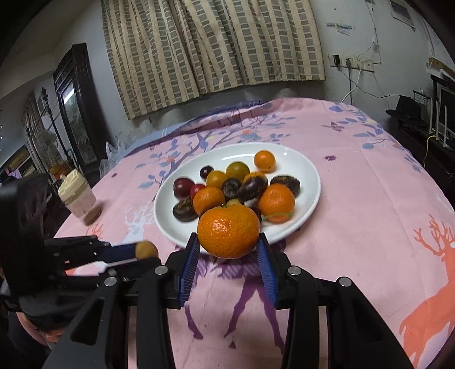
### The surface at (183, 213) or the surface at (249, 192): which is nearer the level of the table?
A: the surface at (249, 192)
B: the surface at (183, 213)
B

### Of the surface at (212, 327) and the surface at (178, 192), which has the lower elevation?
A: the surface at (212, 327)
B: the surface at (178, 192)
A

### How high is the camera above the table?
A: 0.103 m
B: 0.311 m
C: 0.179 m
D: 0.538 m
C

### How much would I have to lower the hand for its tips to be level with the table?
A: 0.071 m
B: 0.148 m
A

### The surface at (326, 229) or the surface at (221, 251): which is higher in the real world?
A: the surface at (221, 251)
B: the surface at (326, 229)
A

